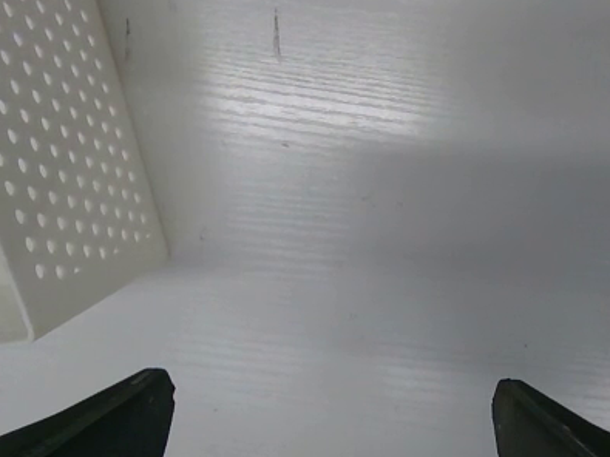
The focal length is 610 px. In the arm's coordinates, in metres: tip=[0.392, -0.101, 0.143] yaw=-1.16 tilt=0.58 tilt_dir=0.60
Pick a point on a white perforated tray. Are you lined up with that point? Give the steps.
White perforated tray: at (28, 144)
Going straight down, the gripper lands at: (378, 267)
Gap right in the picture ≈ -0.111 m
Gap up in the picture ≈ 0.055 m
Picture right, in the arm's axes = (cos(yaw), sin(yaw)) = (cos(-1.16), sin(-1.16)) = (0.399, -0.917)
Picture up, in the arm's axes = (-sin(yaw), cos(yaw)) = (0.917, 0.399)
Move = gap right × picture right + gap up × picture up = -0.111 × (0.399, -0.917) + 0.055 × (0.917, 0.399) = (0.006, 0.124) m
Target = tip + move = (0.392, -0.101) + (0.006, 0.124) = (0.398, 0.023) m
Distance to move = √(0.006² + 0.124²) = 0.124 m
Lined up (within 0.02 m)? 0.124 ≥ 0.02, so no
